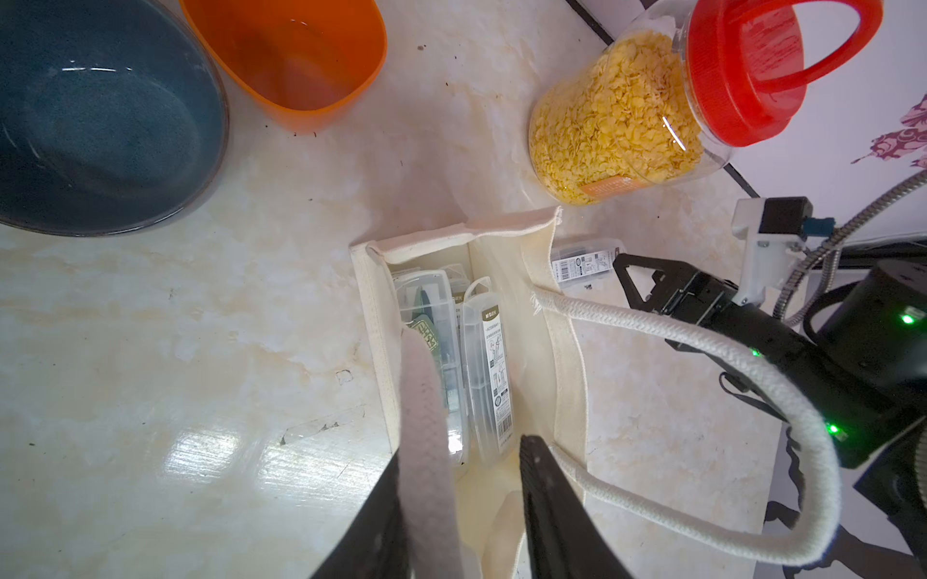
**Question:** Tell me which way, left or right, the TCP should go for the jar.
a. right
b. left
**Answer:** a

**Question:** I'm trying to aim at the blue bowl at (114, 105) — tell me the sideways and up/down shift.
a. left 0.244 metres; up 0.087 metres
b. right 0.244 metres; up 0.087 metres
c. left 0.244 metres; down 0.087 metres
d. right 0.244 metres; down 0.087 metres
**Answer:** a

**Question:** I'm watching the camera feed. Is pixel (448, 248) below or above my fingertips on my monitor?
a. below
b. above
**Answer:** b

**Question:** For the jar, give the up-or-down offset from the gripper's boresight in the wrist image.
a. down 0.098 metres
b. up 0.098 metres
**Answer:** b

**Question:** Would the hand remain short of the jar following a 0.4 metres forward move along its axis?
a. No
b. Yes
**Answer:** a

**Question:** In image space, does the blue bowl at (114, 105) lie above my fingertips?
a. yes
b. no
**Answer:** a

